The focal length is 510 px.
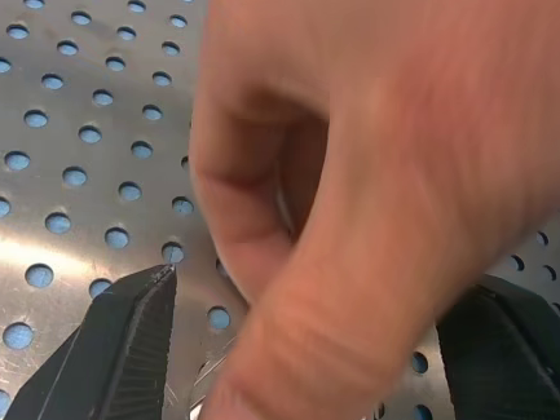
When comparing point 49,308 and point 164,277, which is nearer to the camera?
point 164,277

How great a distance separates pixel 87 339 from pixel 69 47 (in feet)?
0.47

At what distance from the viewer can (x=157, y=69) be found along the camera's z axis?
18.9 cm

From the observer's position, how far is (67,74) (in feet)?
0.57

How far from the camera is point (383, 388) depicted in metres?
0.07

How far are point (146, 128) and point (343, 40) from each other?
0.394 ft

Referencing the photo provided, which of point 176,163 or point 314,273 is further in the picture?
point 176,163

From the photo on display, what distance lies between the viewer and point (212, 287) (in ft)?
0.49

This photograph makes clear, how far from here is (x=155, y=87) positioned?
7.25 inches

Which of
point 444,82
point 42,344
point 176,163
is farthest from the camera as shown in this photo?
point 176,163

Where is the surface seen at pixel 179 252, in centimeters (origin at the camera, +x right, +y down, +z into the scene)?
(-3.1, 1.3, 15.3)

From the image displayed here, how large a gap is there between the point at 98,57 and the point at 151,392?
0.14m

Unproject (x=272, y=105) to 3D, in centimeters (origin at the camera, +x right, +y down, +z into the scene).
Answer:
(-0.1, -1.8, 8.6)

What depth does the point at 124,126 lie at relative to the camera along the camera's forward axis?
0.557 ft

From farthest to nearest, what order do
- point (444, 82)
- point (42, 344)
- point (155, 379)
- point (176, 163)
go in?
point (176, 163) > point (42, 344) > point (155, 379) > point (444, 82)

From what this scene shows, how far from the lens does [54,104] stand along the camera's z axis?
16.4 cm

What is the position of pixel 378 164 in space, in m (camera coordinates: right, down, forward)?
(0.012, -0.005, 0.062)

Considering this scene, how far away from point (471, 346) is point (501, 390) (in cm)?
1.0

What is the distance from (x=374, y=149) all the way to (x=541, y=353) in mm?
36

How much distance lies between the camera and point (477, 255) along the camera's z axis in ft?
0.22

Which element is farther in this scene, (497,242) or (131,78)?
(131,78)

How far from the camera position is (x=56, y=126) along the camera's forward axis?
0.16 meters

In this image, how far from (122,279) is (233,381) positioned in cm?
2.8
